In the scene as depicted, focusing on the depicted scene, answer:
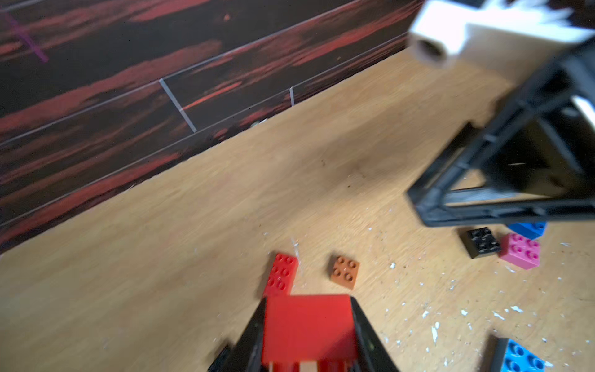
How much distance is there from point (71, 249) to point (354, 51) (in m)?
0.66

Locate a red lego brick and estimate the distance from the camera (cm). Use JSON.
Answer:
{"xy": [309, 325], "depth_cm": 7.5}

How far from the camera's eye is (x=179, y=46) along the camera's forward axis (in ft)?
1.03

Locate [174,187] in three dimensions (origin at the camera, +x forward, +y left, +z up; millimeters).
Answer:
(403, 252, 1)

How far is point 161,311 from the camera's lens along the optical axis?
0.29 metres

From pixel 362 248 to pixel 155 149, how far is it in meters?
0.41

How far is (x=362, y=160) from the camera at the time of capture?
39.2cm

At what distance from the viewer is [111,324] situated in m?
0.29

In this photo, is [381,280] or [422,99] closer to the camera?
[381,280]

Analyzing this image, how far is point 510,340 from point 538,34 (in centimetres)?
27.7

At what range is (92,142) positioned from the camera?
0.34 m

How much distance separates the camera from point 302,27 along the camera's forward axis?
0.39 m

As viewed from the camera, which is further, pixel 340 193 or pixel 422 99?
pixel 422 99

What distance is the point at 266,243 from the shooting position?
1.065ft

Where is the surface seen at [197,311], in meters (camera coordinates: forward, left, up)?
(0.285, 0.146, -0.157)

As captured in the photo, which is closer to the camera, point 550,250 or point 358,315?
point 358,315

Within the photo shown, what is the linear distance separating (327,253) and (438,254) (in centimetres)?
15.3

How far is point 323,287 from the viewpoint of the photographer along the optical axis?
0.933ft
